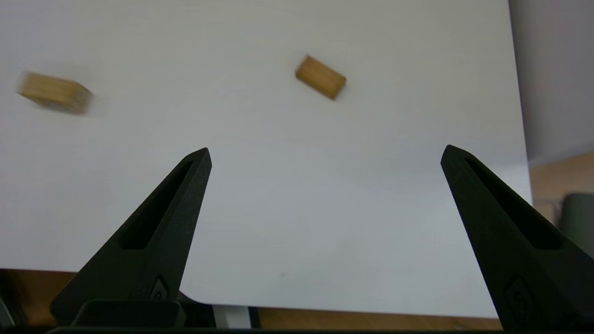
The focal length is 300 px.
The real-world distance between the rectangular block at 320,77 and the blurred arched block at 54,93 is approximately 32 cm.
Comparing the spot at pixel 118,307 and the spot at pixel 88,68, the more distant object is the spot at pixel 88,68.
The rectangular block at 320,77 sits 39 cm from the camera.
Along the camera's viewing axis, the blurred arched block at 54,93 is 34 cm out.
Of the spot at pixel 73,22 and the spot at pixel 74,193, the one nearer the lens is the spot at pixel 74,193.
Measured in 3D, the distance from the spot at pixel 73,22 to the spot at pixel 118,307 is 50 cm.
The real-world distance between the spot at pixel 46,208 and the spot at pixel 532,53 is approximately 64 cm.
